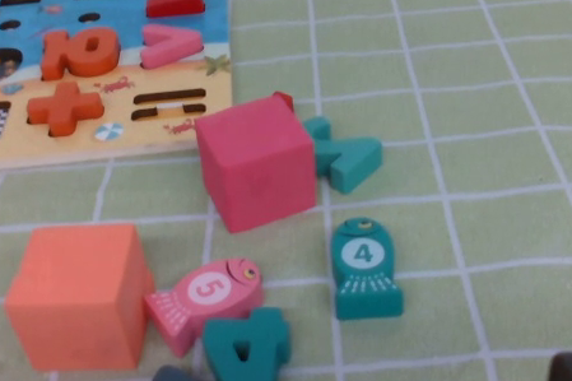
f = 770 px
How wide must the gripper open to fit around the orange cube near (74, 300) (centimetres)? 4.4 centimetres
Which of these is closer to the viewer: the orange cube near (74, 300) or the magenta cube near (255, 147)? the orange cube
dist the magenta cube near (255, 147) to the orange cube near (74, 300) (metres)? 0.091 metres
